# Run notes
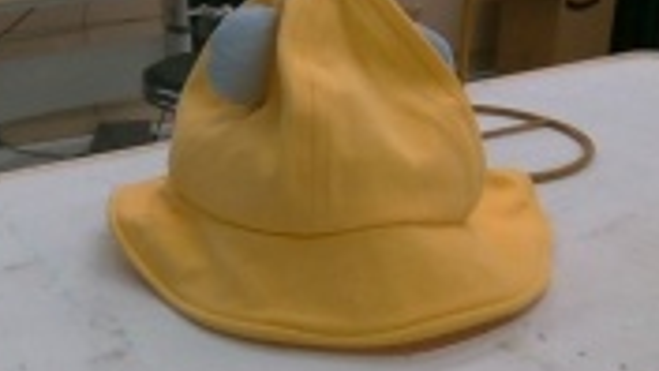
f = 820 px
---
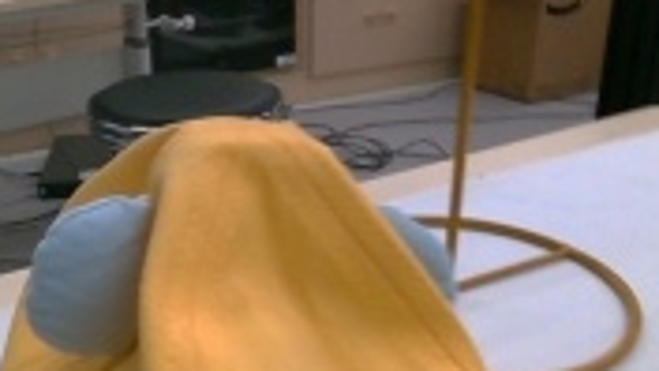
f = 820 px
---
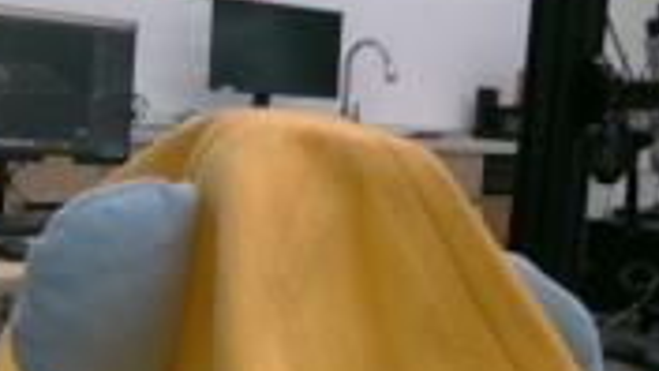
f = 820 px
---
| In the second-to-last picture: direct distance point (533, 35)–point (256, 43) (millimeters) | 964 |
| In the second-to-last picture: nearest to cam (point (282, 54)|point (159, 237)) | point (159, 237) |
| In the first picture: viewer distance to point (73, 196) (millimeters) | 448 |
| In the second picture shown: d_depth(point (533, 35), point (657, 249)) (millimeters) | 2550 |
